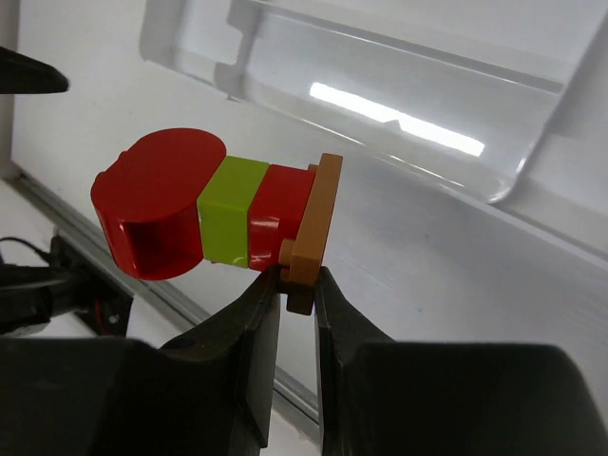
Guess how far the thin orange-brown plate at (x=313, y=228) is from the lens. Reply in plain English.
=> Roughly 12.8 cm.
Can you estimate how far pixel (x=576, y=78) is from pixel (x=144, y=42)? Reply in plain English.
=> 37.5 cm
How far away does pixel (x=224, y=141) sit from the point where this was shot? Reply in plain English.
=> 38.4 cm.
